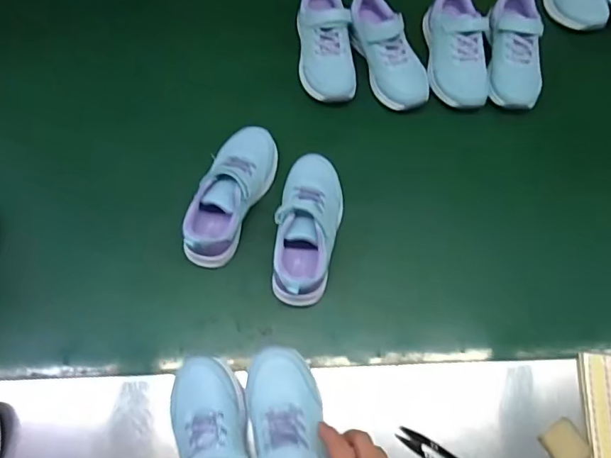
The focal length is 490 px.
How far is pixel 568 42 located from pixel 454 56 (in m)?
0.216

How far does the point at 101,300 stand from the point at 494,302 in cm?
59.0

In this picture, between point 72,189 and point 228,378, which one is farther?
point 72,189

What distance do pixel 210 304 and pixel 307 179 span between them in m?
0.211

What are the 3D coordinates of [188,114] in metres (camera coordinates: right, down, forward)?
(-0.191, -0.187, 0.803)

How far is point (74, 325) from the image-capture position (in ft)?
2.116

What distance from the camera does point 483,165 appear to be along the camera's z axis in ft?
2.602

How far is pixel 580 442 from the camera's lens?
0.562 meters

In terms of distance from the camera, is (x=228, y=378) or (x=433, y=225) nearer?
(x=228, y=378)

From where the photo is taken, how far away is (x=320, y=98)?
0.739 metres

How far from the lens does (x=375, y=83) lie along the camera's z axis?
2.464 feet

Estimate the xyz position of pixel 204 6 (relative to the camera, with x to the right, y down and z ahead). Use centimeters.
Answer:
(-16.8, -36.9, 81.7)

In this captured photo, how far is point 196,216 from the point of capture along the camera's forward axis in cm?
64.2

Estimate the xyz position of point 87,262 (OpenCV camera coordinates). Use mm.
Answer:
(-298, 46, 674)

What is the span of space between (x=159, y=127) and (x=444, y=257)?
514 mm

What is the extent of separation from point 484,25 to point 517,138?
0.583 ft

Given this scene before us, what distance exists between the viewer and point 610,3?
0.782 metres

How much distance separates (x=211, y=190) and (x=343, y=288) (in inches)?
13.28

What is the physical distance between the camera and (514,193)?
77.2cm

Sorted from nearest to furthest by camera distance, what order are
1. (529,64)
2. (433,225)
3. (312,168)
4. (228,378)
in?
(228,378) → (312,168) → (529,64) → (433,225)

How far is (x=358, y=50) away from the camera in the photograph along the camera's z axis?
2.536 ft

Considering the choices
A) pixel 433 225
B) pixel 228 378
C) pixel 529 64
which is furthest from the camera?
pixel 433 225

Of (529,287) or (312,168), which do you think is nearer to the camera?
(312,168)
